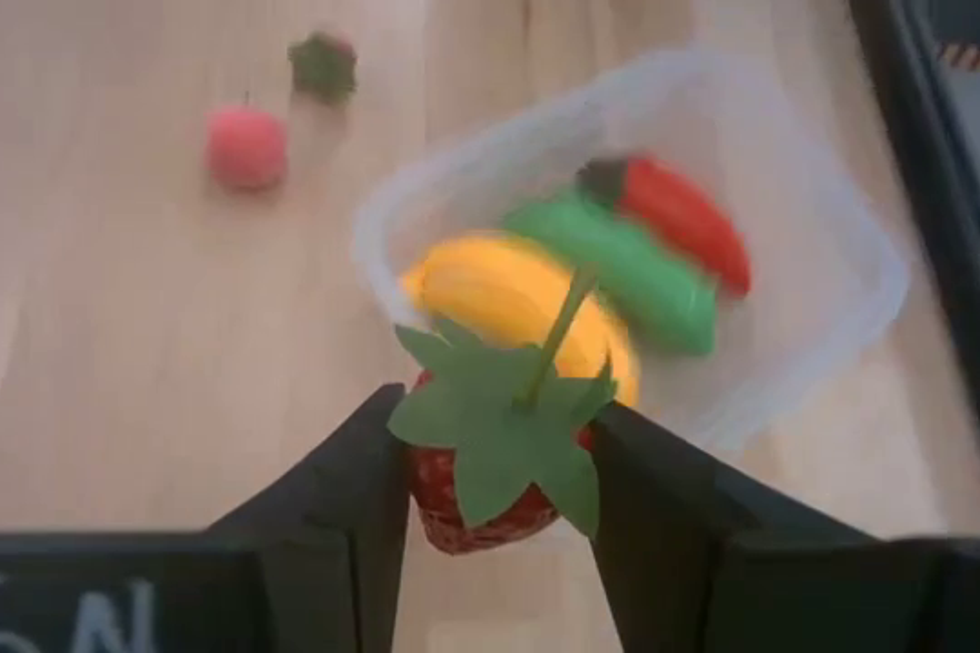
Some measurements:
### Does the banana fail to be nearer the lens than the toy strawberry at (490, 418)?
Yes

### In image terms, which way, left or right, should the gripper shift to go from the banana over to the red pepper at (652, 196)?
Right

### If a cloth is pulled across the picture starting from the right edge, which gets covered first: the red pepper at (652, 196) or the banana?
The red pepper

